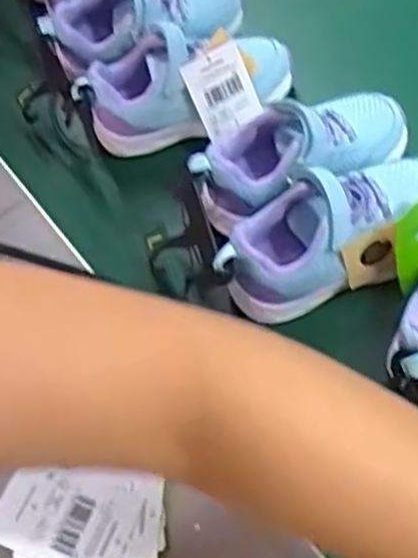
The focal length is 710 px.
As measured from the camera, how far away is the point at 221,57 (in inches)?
21.08

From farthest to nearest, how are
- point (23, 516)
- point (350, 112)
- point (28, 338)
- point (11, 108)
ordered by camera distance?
point (11, 108) > point (350, 112) > point (23, 516) > point (28, 338)

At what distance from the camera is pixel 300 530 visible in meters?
0.254

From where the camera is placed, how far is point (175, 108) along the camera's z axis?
21.58 inches

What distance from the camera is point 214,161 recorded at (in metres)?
0.484

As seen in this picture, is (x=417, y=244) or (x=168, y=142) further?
(x=168, y=142)

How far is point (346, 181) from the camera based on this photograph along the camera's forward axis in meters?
0.470

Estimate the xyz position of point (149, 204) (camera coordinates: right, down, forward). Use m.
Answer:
(-0.044, -0.057, 0.539)

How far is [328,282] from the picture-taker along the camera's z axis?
47.0cm

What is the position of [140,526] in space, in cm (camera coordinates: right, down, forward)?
(-3.7, 13.5, 39.7)

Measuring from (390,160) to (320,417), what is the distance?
0.309 metres

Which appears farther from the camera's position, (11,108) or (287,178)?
(11,108)

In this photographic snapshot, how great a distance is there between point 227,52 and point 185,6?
81 millimetres

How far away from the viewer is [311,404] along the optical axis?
0.815ft

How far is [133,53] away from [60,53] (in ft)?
0.224

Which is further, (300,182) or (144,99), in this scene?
(144,99)

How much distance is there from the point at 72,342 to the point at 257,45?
1.314ft

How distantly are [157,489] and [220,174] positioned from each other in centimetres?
21.0

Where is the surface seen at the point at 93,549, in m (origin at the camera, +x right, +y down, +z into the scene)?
(-0.062, 0.145, 0.394)

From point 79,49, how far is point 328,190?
10.13 inches

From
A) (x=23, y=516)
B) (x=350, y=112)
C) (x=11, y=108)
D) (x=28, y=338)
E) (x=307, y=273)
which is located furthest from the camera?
(x=11, y=108)

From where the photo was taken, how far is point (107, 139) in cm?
57.3

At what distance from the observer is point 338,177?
46.8cm
